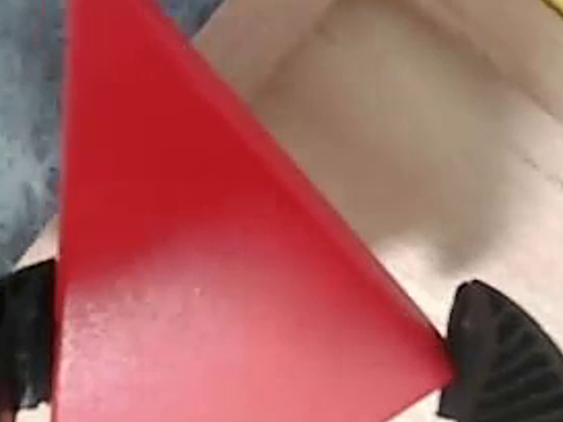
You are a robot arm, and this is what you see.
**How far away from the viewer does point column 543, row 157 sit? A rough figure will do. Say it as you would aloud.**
Thirteen centimetres

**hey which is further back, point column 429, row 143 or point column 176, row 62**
Point column 429, row 143

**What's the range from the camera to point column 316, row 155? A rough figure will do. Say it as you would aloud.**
Thirteen centimetres

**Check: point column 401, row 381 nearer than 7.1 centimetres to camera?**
No

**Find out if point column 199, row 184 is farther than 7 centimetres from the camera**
Yes

